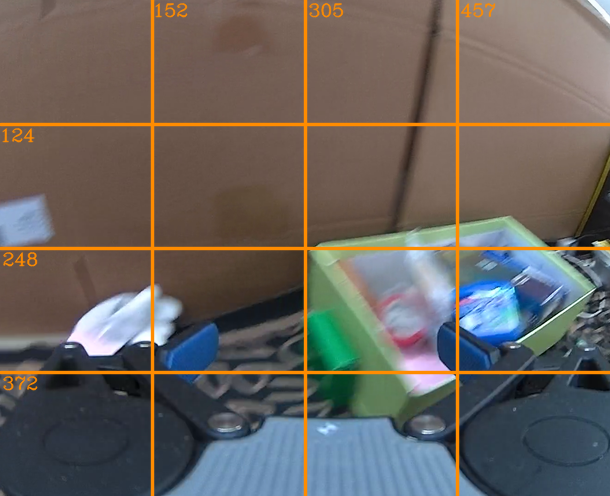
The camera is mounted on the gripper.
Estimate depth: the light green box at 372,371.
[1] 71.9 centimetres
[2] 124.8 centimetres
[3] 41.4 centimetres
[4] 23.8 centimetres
[4] 23.8 centimetres
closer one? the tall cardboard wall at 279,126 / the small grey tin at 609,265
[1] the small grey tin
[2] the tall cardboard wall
[2] the tall cardboard wall
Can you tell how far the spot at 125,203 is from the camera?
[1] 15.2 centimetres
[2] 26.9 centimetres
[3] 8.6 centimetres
[2] 26.9 centimetres
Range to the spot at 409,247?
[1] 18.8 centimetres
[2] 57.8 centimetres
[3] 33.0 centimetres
[3] 33.0 centimetres
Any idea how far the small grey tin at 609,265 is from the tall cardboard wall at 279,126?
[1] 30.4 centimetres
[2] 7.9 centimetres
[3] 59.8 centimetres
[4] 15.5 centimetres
[3] 59.8 centimetres
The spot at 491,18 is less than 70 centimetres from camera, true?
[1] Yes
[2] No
[1] Yes
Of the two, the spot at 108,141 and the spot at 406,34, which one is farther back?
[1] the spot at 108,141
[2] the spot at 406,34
[2] the spot at 406,34
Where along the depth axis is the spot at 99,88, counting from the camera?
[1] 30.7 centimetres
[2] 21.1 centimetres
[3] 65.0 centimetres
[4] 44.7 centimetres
[2] 21.1 centimetres
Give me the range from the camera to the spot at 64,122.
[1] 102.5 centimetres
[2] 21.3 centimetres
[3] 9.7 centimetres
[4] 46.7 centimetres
[2] 21.3 centimetres
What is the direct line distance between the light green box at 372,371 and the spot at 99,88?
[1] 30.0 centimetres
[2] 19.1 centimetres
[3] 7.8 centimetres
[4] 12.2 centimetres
[1] 30.0 centimetres
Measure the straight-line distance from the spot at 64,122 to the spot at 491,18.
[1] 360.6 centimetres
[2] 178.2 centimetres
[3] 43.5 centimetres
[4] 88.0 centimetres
[3] 43.5 centimetres
